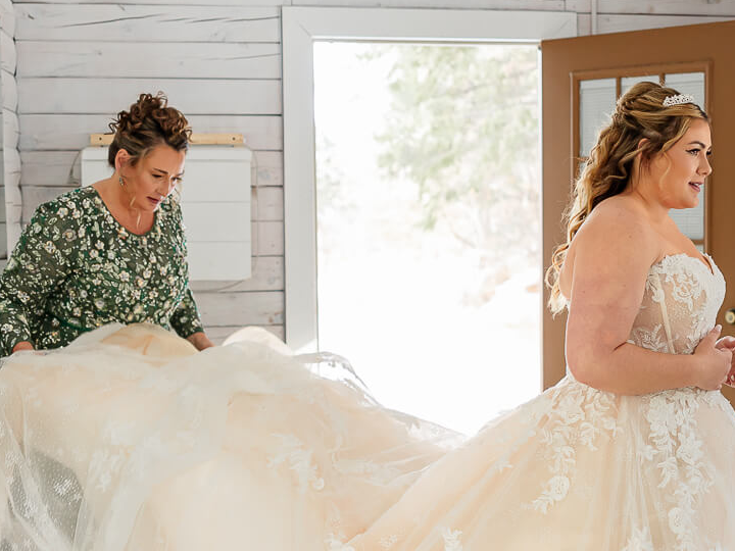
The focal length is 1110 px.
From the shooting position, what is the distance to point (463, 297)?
36.3 feet

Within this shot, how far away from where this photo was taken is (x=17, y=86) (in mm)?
4286

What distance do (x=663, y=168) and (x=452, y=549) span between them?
98 centimetres

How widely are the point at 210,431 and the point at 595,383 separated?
0.94 meters

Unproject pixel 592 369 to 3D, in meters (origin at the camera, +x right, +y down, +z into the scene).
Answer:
(0.49, 0.21, 2.39)

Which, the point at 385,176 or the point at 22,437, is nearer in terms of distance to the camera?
the point at 22,437

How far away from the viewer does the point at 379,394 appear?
9236 millimetres

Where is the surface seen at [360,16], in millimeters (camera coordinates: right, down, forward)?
(-21, -989, 4358)

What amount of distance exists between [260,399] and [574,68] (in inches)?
85.1

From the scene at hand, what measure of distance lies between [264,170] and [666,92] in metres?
2.09

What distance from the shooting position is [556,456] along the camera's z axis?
240 centimetres

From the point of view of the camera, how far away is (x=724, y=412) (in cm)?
247

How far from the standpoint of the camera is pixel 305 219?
4.33 meters

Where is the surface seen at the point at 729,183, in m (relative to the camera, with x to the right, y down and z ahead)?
(1.33, -0.34, 4.04)

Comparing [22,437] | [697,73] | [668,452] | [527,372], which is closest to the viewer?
[668,452]

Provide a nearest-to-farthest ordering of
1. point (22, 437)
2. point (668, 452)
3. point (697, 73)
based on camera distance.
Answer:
point (668, 452) < point (22, 437) < point (697, 73)

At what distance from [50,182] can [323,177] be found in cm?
671

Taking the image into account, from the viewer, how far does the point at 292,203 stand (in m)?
4.32

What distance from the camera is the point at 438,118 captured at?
35.2 feet

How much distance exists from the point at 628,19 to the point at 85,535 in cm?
299

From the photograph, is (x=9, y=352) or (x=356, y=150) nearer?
(x=9, y=352)

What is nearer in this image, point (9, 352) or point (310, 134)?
point (9, 352)

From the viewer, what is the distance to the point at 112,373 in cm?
301
